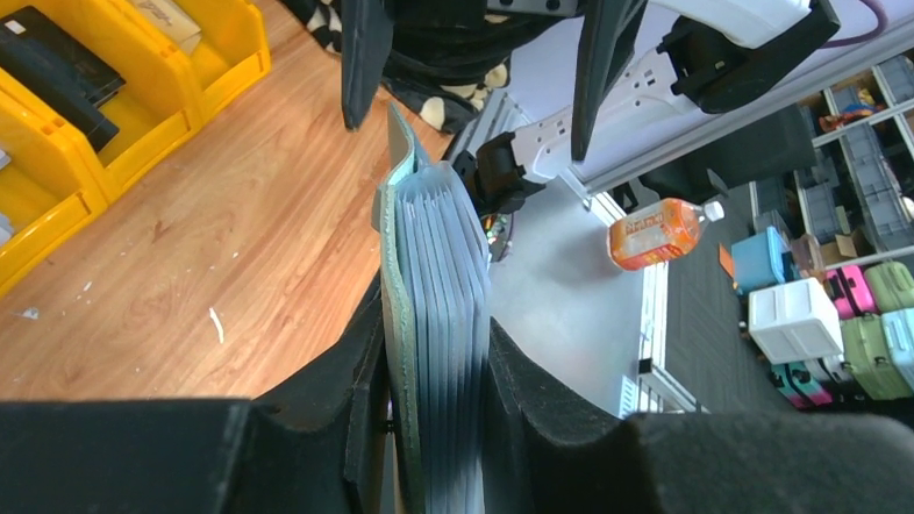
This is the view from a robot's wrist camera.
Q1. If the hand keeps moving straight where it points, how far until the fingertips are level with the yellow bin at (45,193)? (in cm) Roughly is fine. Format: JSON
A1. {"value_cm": 19}

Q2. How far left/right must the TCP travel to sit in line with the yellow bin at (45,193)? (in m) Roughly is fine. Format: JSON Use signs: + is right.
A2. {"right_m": -0.31}

